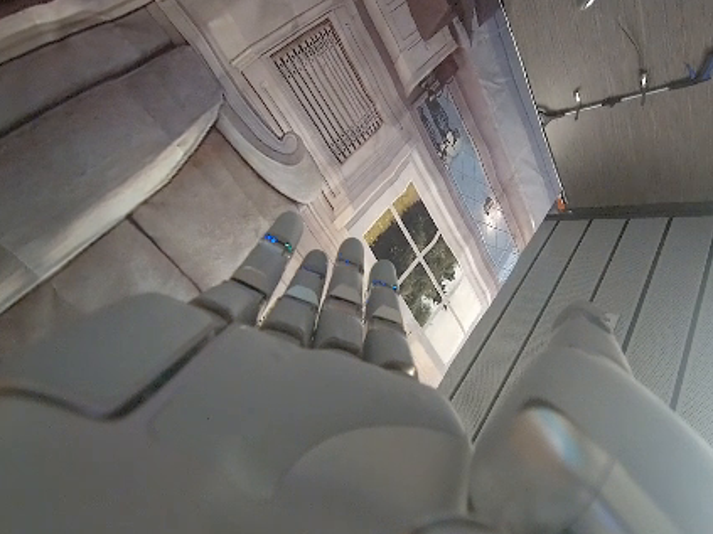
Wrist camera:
<question>Which of these is closer to the viewer: the point at x=300, y=159 or the point at x=653, y=113?</question>
<answer>Between the point at x=300, y=159 and the point at x=653, y=113, the one closer to the camera is the point at x=300, y=159.</answer>
<question>Determine the distance from the point at x=587, y=278 to the point at x=653, y=113.</question>
<answer>The point at x=653, y=113 lies at a distance from the point at x=587, y=278 of about 73.9 cm.</answer>
<question>How far into the scene is the point at x=622, y=255, counting from the camera?</question>
<answer>The estimated depth of the point at x=622, y=255 from the camera is 170.6 cm.</answer>
<question>Tell me the distance from the viewpoint to the point at x=29, y=36.</question>
<answer>The camera sees the point at x=29, y=36 at a depth of 43.4 cm.</answer>
